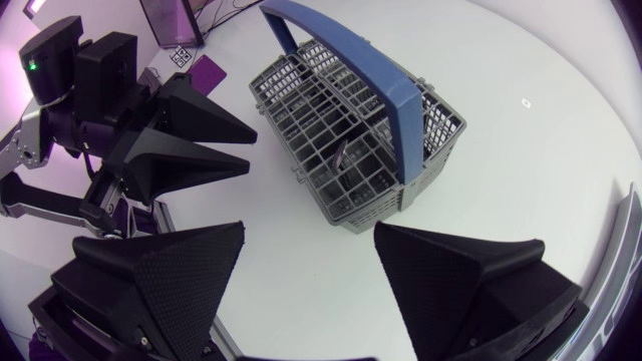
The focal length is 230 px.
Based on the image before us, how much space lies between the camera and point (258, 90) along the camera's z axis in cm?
26.7

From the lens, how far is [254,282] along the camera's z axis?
300 mm

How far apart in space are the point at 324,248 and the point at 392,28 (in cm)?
44.4

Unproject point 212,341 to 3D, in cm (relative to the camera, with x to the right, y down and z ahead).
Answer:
(-14.7, 25.5, 24.1)

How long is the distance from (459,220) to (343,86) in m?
0.213

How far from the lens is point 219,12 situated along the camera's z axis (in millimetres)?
824

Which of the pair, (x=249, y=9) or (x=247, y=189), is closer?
(x=247, y=189)

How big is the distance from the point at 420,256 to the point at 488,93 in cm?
36.0

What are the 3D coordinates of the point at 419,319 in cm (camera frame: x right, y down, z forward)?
(3.8, 5.2, 6.0)

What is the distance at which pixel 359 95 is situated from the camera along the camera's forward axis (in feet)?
0.694

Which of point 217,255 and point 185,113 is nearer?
point 217,255

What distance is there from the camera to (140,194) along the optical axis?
12.0cm

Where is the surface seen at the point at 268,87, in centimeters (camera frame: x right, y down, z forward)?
(-5.2, -9.7, 25.8)

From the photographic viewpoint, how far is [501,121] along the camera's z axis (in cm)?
25.3

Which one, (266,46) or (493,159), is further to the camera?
(266,46)

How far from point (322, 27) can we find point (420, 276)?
0.453 ft

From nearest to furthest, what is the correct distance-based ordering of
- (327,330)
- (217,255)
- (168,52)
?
(217,255) < (327,330) < (168,52)

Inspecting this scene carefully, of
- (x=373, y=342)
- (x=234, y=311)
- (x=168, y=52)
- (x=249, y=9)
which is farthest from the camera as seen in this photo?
(x=168, y=52)

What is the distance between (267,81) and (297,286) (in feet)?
0.881

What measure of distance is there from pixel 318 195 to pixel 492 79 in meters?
0.364

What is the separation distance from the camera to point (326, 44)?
0.118 metres

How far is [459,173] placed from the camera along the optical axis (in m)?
0.257

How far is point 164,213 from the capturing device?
1.324 feet
